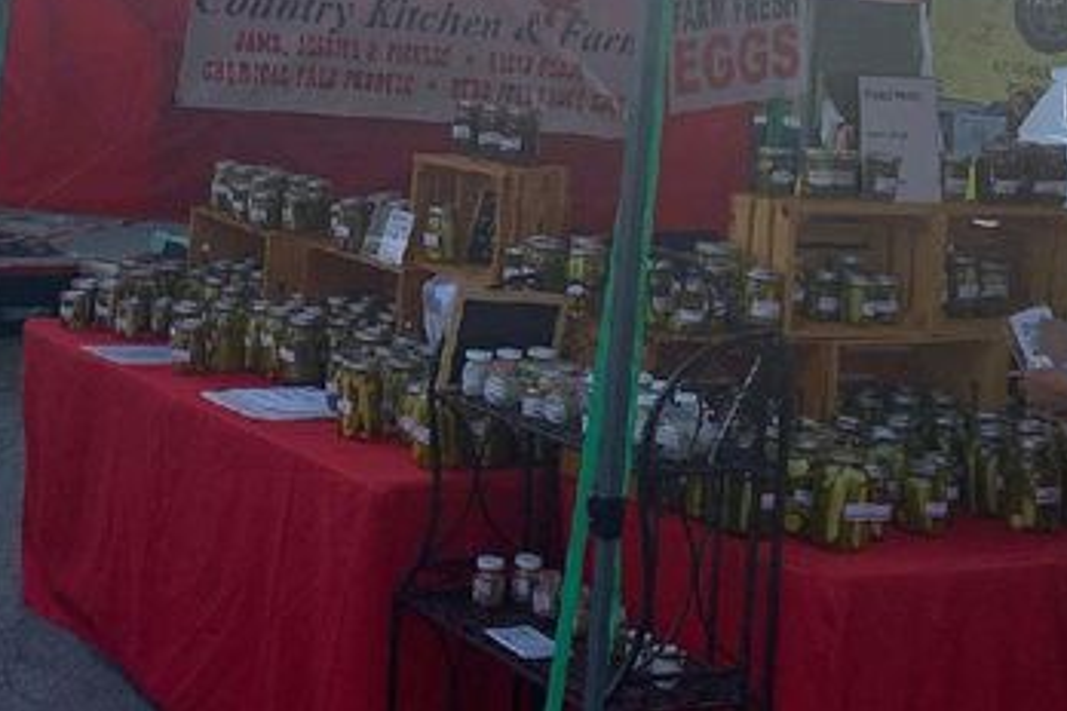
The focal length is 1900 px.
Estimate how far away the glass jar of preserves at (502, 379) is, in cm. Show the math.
Opposite edges: (503, 349), (502, 408)
Real size ~ 12.4 cm
Size in pixels = sqrt((503 - 502)**2 + (408 - 349)**2) = 59 px
Distance from the camera = focal length * real size / size in pixels = 1900 * 12.4 / 59 = 399.3 cm
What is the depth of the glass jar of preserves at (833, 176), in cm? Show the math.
Opposite edges: (799, 178), (861, 177)
Real size ~ 13.6 cm
Size in pixels = sqrt((861 - 799)**2 + (178 - 177)**2) = 62 px
Distance from the camera = focal length * real size / size in pixels = 1900 * 13.6 / 62 = 416.8 cm
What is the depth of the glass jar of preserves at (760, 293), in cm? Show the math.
Opposite edges: (762, 267), (762, 327)
Real size ~ 12.9 cm
Size in pixels = 327 - 267 = 60 px
Distance from the camera = focal length * real size / size in pixels = 1900 * 12.9 / 60 = 408.5 cm
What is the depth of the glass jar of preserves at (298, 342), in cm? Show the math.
Opposite edges: (299, 307), (302, 385)
Real size ~ 20.9 cm
Size in pixels = sqrt((302 - 299)**2 + (385 - 307)**2) = 78 px
Distance from the camera = focal length * real size / size in pixels = 1900 * 20.9 / 78 = 509.1 cm
